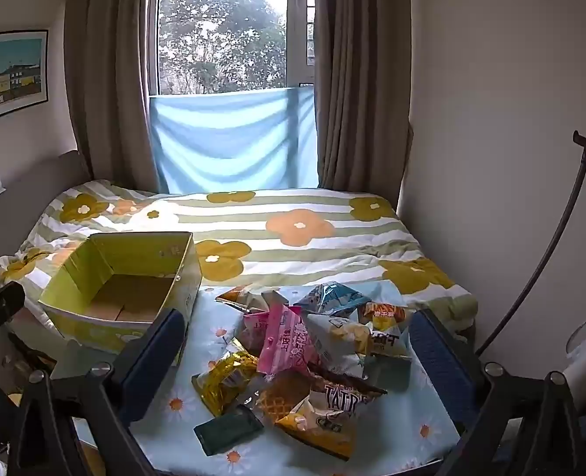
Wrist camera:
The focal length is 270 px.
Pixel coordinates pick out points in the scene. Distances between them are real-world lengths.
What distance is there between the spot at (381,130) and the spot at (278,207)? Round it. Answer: Roughly 75 cm in a straight line.
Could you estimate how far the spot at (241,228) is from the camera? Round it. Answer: Depth: 115 cm.
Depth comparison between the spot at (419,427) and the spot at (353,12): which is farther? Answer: The spot at (353,12), by depth.
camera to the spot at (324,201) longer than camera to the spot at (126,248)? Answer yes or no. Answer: Yes.
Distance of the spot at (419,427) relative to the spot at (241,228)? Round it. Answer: It comes to 100 cm.
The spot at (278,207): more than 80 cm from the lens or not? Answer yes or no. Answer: Yes.
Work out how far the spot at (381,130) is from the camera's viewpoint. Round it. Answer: Close to 139 cm.
